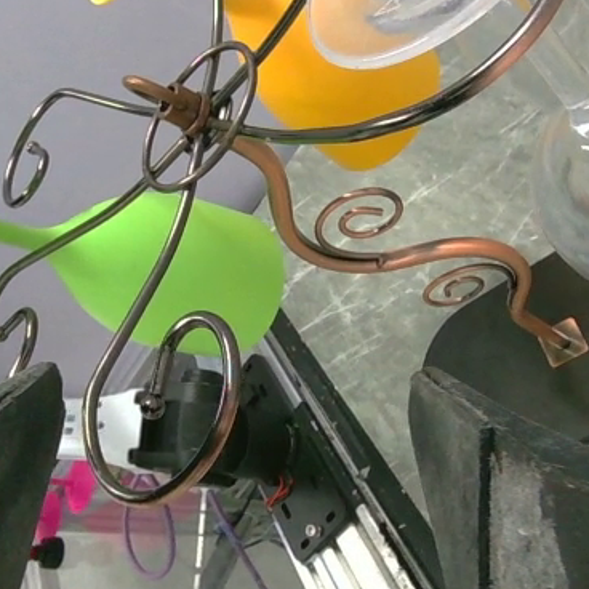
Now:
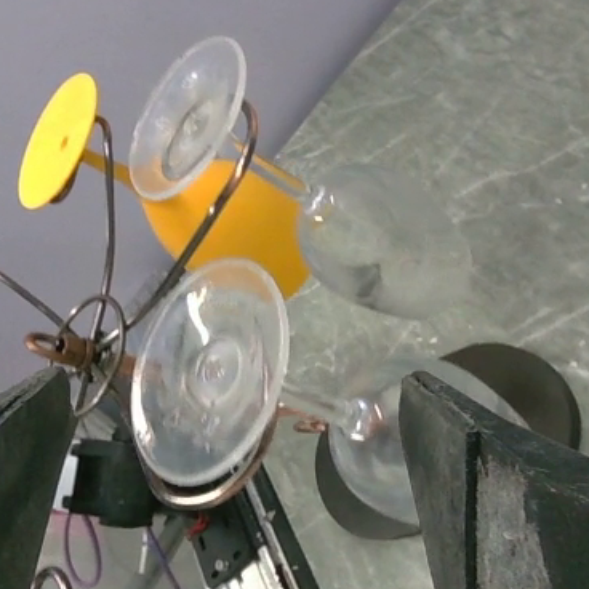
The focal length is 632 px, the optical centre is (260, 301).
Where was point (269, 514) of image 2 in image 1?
[363, 471]
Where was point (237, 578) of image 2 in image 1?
[332, 546]
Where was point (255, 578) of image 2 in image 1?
[355, 542]
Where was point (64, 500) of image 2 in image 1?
[130, 453]
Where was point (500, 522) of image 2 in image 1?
on the gripper
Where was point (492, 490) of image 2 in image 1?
on the gripper
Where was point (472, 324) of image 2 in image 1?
out of view
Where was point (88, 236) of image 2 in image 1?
hidden
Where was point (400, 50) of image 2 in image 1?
out of view
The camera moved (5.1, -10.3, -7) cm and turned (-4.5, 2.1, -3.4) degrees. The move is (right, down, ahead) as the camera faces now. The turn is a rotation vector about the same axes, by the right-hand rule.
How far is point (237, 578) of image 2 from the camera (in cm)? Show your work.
Same point in image 1: (332, 546)
Lens distortion: small
Without the rotation = (332, 546) rotated by (4.5, -2.1, 3.4) degrees = (294, 493)
Shift in y = 493 - 578 = -85 px
Pixels from centre = 493 - 301 = 192 px
Depth = (focal length * move down - pixels from centre * move ahead) / shift = (632 * (-10.3) - 192 * (-7)) / (-85) = (-6509.6 - (-1344)) / (-85) = -5165.6 / (-85) = 60.8 cm
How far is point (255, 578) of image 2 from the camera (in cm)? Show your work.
Same point in image 1: (355, 542)
Lens distortion: small
Without the rotation = (355, 542) rotated by (4.5, -2.1, 3.4) degrees = (317, 490)
Shift in y = 490 - 578 = -88 px
Pixels from centre = 490 - 301 = 189 px
Depth = (focal length * move down - pixels from centre * move ahead) / shift = (632 * (-10.3) - 189 * (-7)) / (-88) = (-6509.6 - (-1323)) / (-88) = -5186.6 / (-88) = 58.9 cm
